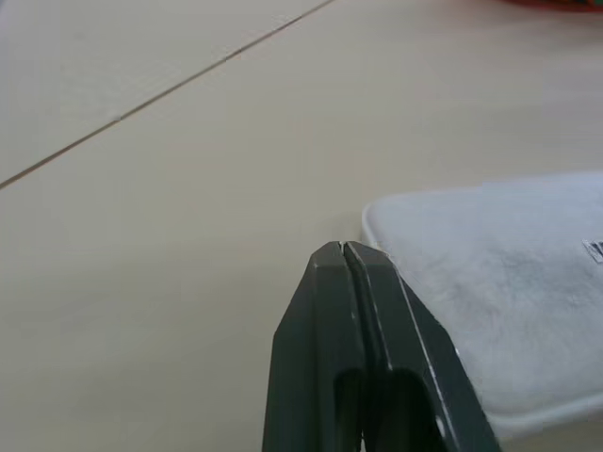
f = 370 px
Q: What's the straight distance from point (342,282) over to point (521,277) (millimeters)? No need to be exact. Reply in plain English.
A: That's roughly 76 millimetres.
Q: How far would I have to move to get from point (395,317) to point (411,299) in a straight line (millimeters)? No need to be exact. Reply in plain English.
A: My estimate is 6 millimetres.
Q: How much distance separates the camera from point (521,277) (millimeters)? No need to be exact. Reply in plain English.
A: Depth: 115 millimetres.
Q: distance from camera to point (342,282) (millimeters)? No need to be exact. Reply in plain English.
A: It's about 71 millimetres away.
Q: From where this photo was taken, how far away is point (357,305) (millimeters)? No need to be exact. Reply in plain English.
A: The depth is 67 millimetres.
